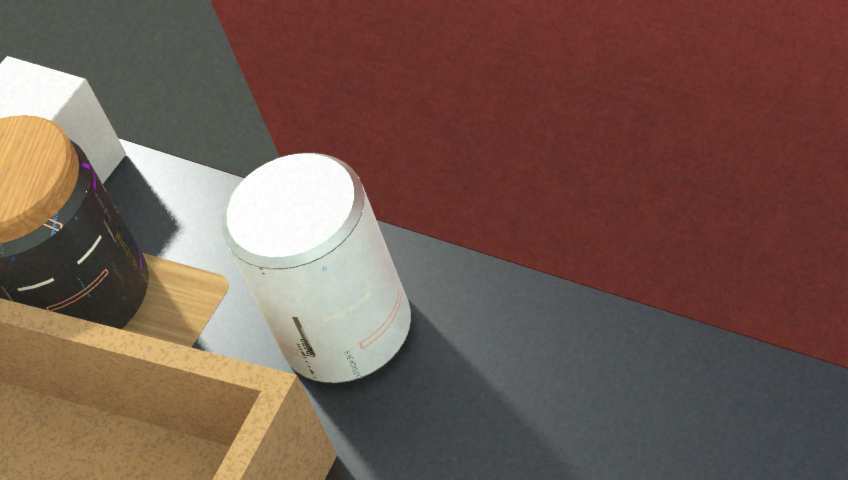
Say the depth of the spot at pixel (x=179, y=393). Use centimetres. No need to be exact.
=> 88
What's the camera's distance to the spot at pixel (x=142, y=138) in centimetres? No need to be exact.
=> 227
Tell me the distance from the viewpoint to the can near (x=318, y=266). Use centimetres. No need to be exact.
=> 84
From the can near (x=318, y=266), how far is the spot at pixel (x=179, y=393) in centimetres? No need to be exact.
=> 10
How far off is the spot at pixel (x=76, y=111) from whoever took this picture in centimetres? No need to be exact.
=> 101
